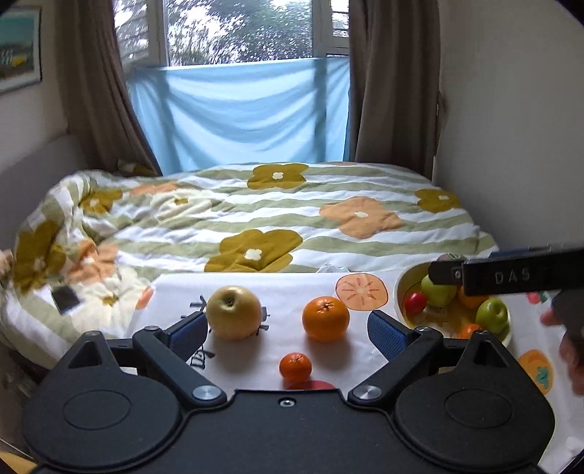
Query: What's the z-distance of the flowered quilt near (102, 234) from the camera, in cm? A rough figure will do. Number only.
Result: 88
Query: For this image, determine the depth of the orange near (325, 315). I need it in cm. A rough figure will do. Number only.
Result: 32
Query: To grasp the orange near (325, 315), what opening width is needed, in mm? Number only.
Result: 59
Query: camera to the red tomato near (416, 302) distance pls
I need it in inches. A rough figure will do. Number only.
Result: 14
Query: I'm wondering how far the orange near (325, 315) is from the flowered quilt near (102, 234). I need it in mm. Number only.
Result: 963
